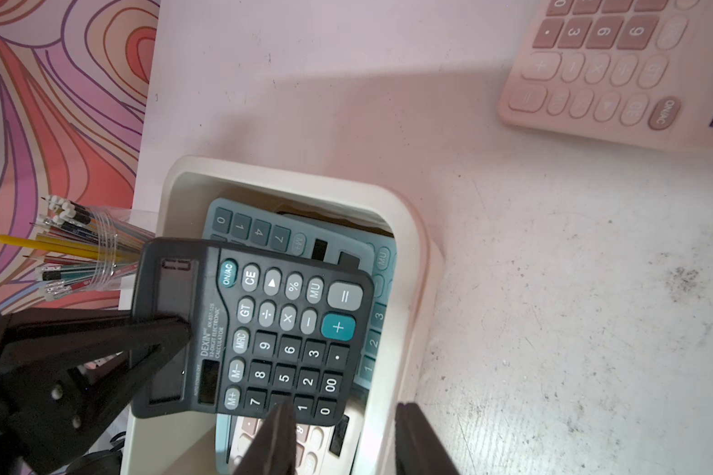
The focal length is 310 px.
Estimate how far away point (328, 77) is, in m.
0.344
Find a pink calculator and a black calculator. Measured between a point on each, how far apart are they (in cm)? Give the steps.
Pink calculator: pixel (655, 61), depth ≈ 18.4 cm
Black calculator: pixel (276, 312), depth ≈ 20.7 cm
Difference in the image plane ≈ 27.6 cm
Depth difference = 20.7 − 18.4 = 2.3 cm
Straight-line distance = √(difference in the image plane² + depth difference²) = √(27.6² + 2.3²) = 27.7 cm
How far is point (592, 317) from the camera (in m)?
0.215
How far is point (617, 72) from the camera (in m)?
0.194
